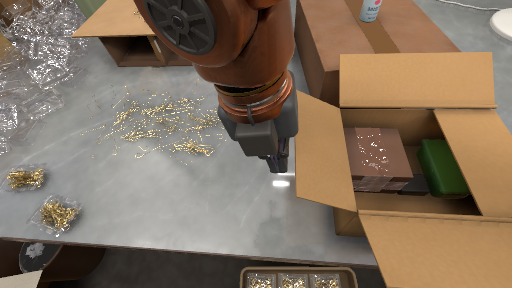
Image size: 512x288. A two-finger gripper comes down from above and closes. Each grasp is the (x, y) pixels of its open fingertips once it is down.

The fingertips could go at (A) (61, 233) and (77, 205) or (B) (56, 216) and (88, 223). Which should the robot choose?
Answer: A

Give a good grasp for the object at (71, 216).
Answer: [[62, 234], [78, 205]]

